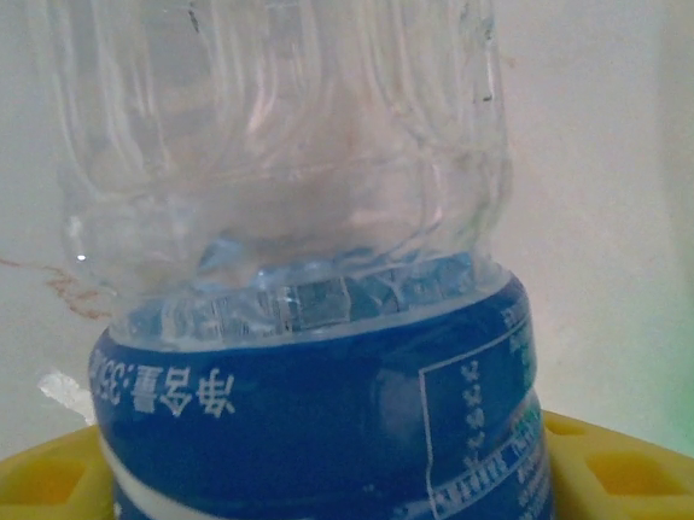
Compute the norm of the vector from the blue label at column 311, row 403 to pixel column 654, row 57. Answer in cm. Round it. 13
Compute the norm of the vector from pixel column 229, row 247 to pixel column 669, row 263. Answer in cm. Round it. 12
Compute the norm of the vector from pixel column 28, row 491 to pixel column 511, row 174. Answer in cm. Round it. 12
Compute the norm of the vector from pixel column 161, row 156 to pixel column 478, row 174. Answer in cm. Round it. 7
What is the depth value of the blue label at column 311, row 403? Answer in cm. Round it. 5
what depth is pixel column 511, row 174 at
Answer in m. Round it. 0.12
